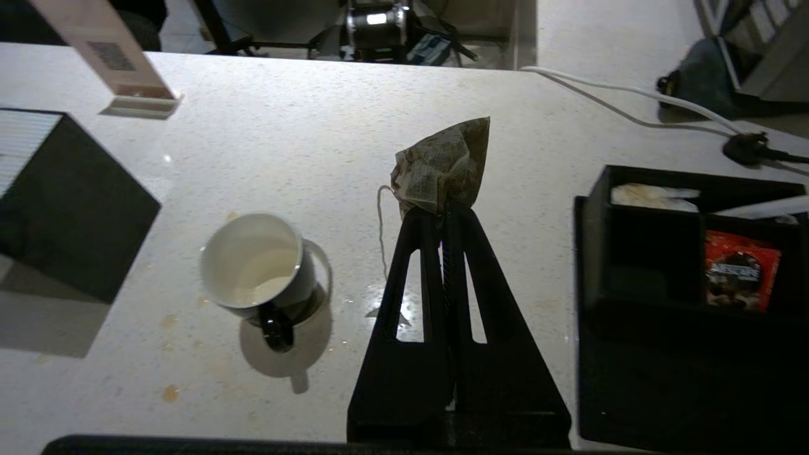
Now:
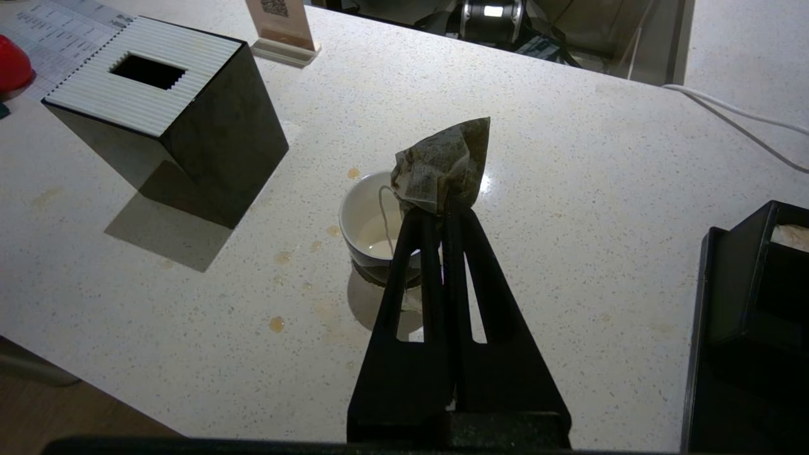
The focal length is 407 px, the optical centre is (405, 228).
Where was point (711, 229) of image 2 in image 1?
[576, 198]
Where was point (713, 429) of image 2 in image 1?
[601, 390]
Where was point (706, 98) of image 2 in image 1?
[557, 74]
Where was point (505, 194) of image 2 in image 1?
[384, 206]
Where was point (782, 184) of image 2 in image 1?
[633, 142]
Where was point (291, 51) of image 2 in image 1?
[151, 104]
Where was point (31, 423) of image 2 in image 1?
out of view
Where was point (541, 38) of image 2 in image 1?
[431, 35]
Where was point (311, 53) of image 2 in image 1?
[172, 102]
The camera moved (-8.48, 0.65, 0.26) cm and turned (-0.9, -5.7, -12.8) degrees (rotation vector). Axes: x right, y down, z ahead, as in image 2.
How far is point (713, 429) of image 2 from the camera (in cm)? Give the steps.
Same point in image 1: (601, 390)
Lens distortion: small
With the camera's turn undone = (601, 390) rotated by (0.9, 5.7, 12.8) degrees = (609, 436)
Disparity in x = 609 − 713 = -104 px
Pixels from centre = 609 − 405 = 204 px
Depth = (focal length × move right − pixels from centre × move ahead) / disparity = (407 × (-8.48) − 204 × 0.26) / (-104) = (-3451.36 − 53.04) / (-104) = -3504.4 / (-104) = 33.7 cm
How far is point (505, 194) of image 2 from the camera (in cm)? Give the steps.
Same point in image 1: (384, 206)
Lens distortion: small
With the camera's turn undone = (384, 206) rotated by (0.9, 5.7, 12.8) degrees = (430, 200)
Disparity in x = 430 − 505 = -75 px
Pixels from centre = 430 − 405 = 25 px
Depth = (focal length × move right − pixels from centre × move ahead) / disparity = (407 × (-8.48) − 25 × 0.26) / (-75) = (-3451.36 − 6.5) / (-75) = -3457.86 / (-75) = 46.1 cm
